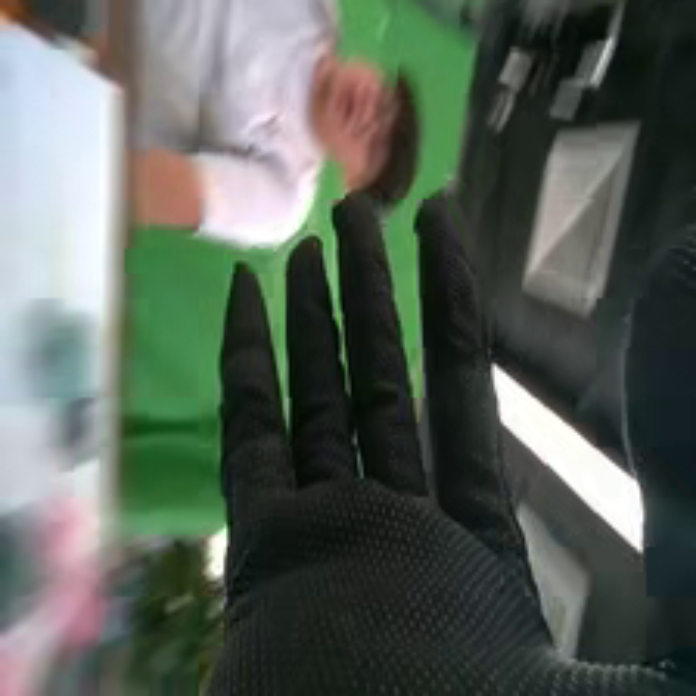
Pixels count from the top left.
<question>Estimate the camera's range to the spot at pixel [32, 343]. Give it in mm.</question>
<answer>241 mm.</answer>
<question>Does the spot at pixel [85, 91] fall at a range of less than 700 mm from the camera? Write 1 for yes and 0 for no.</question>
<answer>1</answer>
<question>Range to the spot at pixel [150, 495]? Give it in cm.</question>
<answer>128.9 cm.</answer>
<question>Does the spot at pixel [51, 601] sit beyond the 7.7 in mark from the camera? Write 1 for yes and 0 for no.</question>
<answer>1</answer>
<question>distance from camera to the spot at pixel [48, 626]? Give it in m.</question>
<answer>0.290 m.</answer>
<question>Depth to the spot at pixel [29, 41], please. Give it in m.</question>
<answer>0.219 m.</answer>
